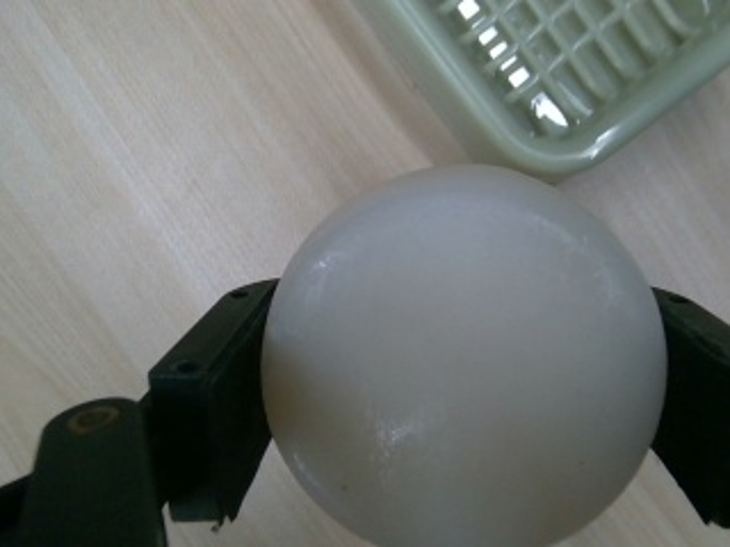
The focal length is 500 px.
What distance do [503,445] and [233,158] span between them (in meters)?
0.120

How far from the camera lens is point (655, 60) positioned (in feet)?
0.415

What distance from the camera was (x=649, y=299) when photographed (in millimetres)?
72

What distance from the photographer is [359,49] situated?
14.7 centimetres

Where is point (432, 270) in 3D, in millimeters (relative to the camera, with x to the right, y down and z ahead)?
(10, 0, 71)

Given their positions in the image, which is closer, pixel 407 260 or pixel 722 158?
pixel 407 260

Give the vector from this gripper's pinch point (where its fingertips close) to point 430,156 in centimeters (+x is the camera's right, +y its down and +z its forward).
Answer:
(0.3, -4.2, 3.7)

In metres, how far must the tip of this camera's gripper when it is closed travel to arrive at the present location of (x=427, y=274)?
0.042

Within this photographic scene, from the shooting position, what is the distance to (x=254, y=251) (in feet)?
0.521

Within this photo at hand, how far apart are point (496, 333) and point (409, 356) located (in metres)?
0.013

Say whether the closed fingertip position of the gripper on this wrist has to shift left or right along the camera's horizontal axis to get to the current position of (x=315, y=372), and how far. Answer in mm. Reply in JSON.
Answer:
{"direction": "left", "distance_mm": 24}

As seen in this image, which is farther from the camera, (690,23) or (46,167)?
(46,167)

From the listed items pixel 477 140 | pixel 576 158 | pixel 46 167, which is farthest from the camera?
pixel 46 167

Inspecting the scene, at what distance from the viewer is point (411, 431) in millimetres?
73

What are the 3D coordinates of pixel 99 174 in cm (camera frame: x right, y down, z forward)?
(-8.3, -3.1, 16.1)

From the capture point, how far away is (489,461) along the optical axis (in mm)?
72

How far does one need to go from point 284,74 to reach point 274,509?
0.462 feet

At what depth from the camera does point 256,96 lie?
0.499 feet

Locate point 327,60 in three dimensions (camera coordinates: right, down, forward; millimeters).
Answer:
(-11, -64, 148)

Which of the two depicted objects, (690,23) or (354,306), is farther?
(690,23)

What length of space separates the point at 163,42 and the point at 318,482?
0.452ft

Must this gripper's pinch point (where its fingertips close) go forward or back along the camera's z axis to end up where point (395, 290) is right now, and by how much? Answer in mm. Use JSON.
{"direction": "back", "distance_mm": 40}

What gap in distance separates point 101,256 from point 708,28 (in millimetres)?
186

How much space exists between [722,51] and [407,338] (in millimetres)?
104

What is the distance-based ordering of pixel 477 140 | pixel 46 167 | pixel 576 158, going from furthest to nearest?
1. pixel 46 167
2. pixel 477 140
3. pixel 576 158

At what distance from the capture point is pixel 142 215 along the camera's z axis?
0.528 feet

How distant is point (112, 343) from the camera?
0.168m
